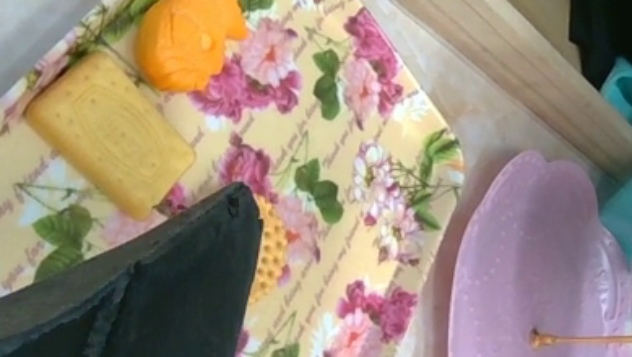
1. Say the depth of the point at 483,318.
That's 440 millimetres.
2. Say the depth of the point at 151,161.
That's 274 millimetres.
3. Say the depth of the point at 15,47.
That's 259 millimetres.
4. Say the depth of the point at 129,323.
That's 100 millimetres.
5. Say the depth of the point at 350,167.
That's 362 millimetres.
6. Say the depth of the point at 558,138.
That's 538 millimetres.
